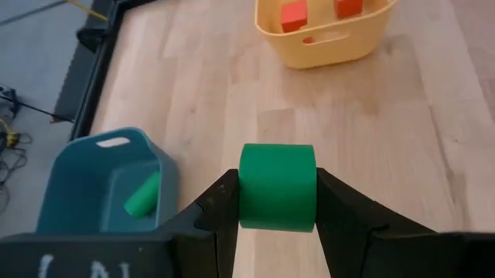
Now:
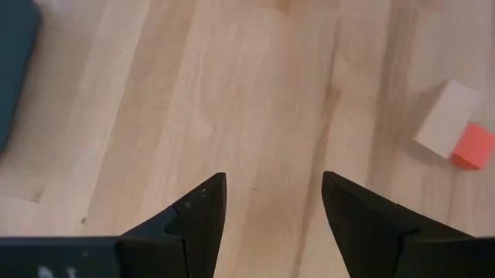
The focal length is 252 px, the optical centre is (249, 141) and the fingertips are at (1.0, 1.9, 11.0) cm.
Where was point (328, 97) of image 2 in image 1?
[452, 182]
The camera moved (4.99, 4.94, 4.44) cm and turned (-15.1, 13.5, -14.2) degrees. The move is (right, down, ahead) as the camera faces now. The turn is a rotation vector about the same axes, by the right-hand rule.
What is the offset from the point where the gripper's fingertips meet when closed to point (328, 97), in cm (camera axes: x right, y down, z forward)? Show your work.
Match in image 1: (452, 182)
Lens distortion: small
Without the rotation = (452, 182) rotated by (15.1, -13.5, 14.2) degrees = (359, 149)
Disparity in y = 149 − 97 = 52 px
Pixels from centre = 149 − 141 = 8 px
Depth = (focal length × move down − pixels from centre × move ahead) / disparity = (252 × 4.94 − 8 × 4.44) / 52 = (1244.88 − 35.52) / 52 = 1209.36 / 52 = 23.3 cm
Right of the camera = (x − centre x) × depth / focal length = (328 − 249) × 23.3 / 252 = 7.3 cm
Down from the camera = (y − centre y) × depth / focal length = (97 − 141) × 23.3 / 252 = -4.1 cm
From the fingertips = (right, down, depth) − fingertips = (7.3, -4.1, 23.3) − (1.0, 1.9, 11.0) = (6.3, -6.0, 12.3) cm
Between the fingers? no
